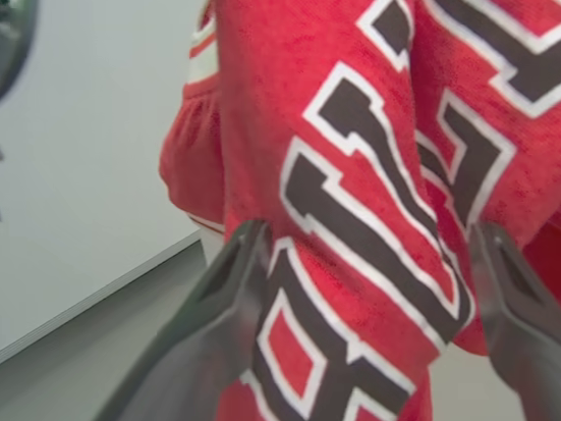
The spot at pixel x=551, y=20 — depth?
A. 92 millimeters
B. 48 millimeters
C. 176 millimeters
A. 92 millimeters
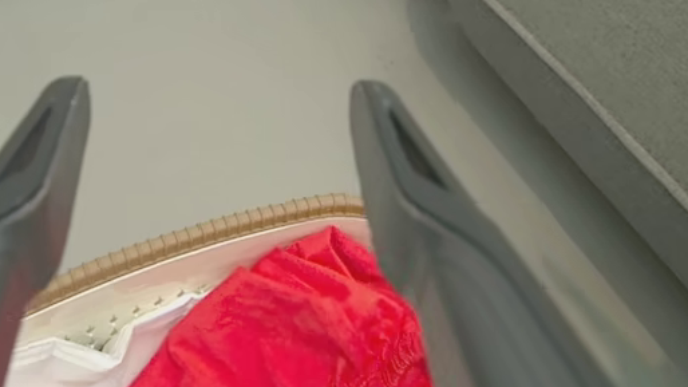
The spot at pixel x=143, y=7 — depth?
A. 578 millimeters
B. 1115 millimeters
A. 578 millimeters
